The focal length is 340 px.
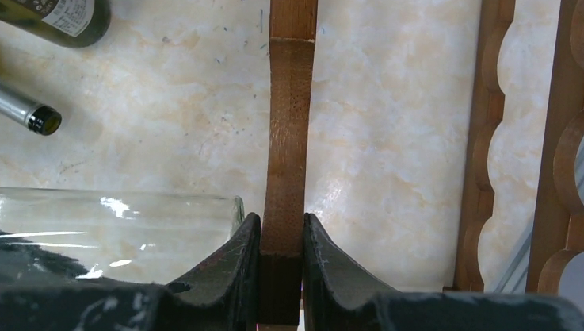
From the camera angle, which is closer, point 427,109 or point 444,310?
point 444,310

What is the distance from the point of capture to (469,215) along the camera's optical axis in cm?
37.0

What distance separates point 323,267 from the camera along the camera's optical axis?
8.8cm

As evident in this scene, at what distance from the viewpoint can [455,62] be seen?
1.221 feet

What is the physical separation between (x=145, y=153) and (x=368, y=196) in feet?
0.813

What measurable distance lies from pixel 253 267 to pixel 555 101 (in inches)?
10.54

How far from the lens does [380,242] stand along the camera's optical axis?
0.384 m

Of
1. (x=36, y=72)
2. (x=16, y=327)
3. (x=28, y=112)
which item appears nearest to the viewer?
(x=16, y=327)

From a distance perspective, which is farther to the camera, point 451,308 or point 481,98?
point 481,98

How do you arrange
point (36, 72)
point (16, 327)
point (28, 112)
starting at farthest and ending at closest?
1. point (36, 72)
2. point (28, 112)
3. point (16, 327)

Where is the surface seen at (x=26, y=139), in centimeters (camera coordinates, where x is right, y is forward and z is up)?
(-28.7, 36.7, 2.8)

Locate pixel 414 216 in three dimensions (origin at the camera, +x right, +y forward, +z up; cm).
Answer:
(13.8, 38.2, -5.7)

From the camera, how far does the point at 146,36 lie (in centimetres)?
36.2

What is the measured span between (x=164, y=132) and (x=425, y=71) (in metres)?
0.290

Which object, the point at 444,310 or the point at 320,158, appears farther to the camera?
the point at 320,158

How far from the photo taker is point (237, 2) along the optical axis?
362 millimetres

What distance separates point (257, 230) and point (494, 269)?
376mm

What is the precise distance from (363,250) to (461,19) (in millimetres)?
273

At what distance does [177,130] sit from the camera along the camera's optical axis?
37.0 cm

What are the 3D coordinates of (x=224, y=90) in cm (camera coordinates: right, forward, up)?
(-7.2, 36.8, 7.9)

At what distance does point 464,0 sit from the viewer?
368 millimetres

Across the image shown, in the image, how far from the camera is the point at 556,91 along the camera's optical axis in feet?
0.808

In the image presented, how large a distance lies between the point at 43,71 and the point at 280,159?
36.1 centimetres
